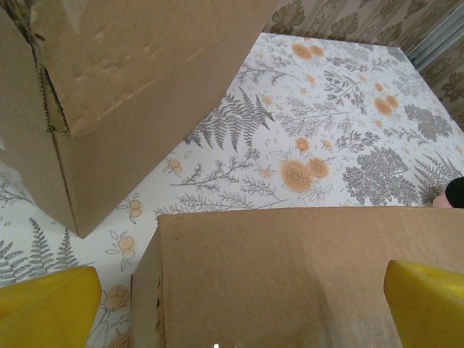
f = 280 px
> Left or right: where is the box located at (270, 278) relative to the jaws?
right
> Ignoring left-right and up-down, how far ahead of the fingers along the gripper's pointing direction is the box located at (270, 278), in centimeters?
approximately 1.0 cm
